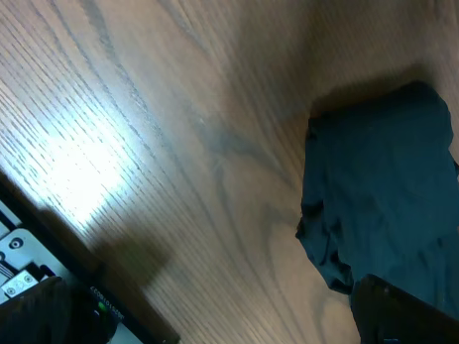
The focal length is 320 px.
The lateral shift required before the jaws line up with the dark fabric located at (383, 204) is 0.152 m to the right.
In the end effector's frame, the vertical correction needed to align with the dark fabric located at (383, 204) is 0.074 m down.
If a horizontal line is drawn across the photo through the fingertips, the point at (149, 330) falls below it.
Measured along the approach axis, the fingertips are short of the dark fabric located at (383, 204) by 0.176 m.
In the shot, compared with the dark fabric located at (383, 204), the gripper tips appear lower.
